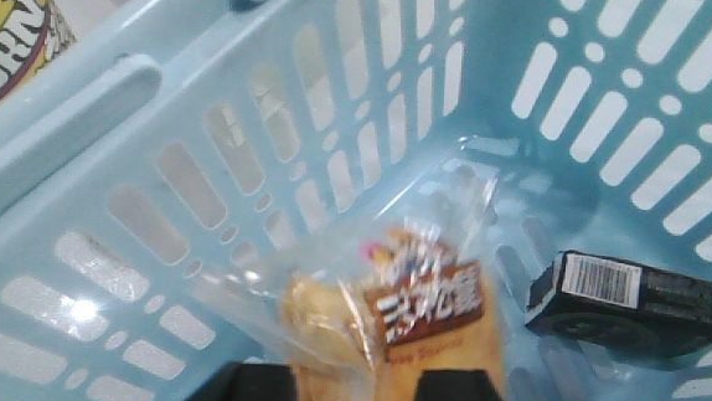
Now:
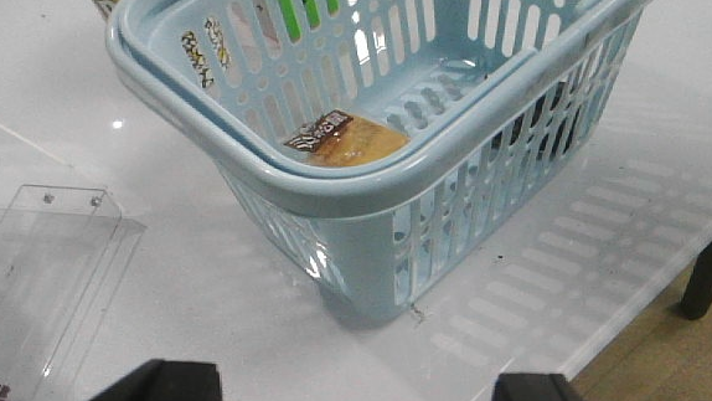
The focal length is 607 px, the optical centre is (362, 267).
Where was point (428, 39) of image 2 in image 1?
[446, 111]
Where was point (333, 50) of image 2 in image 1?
[289, 194]
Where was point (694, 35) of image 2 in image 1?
out of view
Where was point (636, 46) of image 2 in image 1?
out of view
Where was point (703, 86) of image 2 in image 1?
out of view
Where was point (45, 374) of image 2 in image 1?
out of view
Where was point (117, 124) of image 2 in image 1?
out of view
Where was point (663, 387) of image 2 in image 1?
hidden
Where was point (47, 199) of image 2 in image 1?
out of view
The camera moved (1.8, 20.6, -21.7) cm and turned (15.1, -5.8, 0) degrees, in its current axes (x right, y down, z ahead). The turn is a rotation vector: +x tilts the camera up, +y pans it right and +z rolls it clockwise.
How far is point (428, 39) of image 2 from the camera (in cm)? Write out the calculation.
In image 1: (446, 111)
Lens distortion: small
With the camera's turn undone = (446, 111) rotated by (-15.1, 5.8, 0) degrees = (506, 273)
Parallax in y = 273 - 39 = 234 px
Pixels from centre = 273 - 267 = 6 px
Depth = (focal length × move down - pixels from centre × move ahead) / parallax = (607 × 20.6 - 6 × (-21.7)) / 234 = (12504.2 - (-130.2)) / 234 = 12634.4 / 234 = 54.0 cm
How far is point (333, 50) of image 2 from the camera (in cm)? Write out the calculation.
In image 1: (289, 194)
Lens distortion: small
With the camera's turn undone = (289, 194) rotated by (-15.1, 5.8, 0) degrees = (351, 355)
Parallax in y = 355 - 50 = 305 px
Pixels from centre = 355 - 267 = 88 px
Depth = (focal length × move down - pixels from centre × move ahead) / parallax = (607 × 20.6 - 88 × (-21.7)) / 305 = (12504.2 - (-1909.6)) / 305 = 14413.8 / 305 = 47.3 cm
